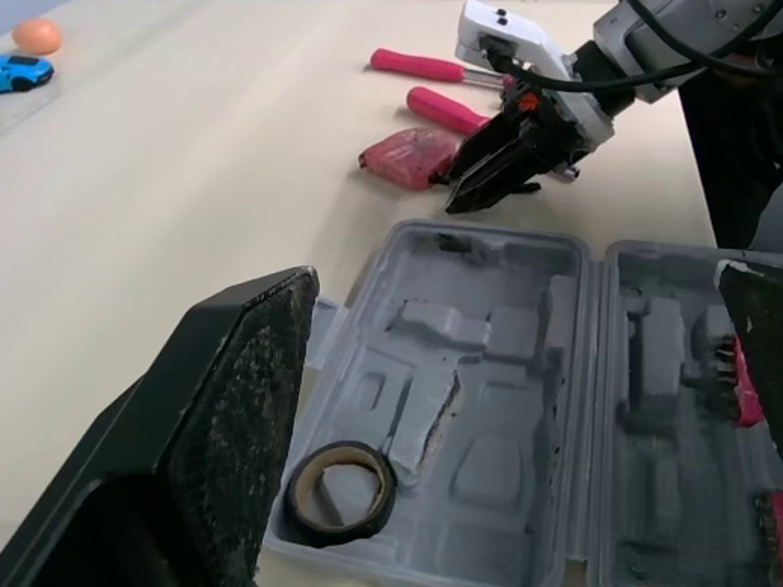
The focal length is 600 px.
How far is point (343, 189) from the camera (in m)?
0.409
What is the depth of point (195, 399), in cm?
6.1
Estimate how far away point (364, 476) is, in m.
0.236
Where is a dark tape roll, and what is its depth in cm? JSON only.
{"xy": [344, 451], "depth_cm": 24.0}
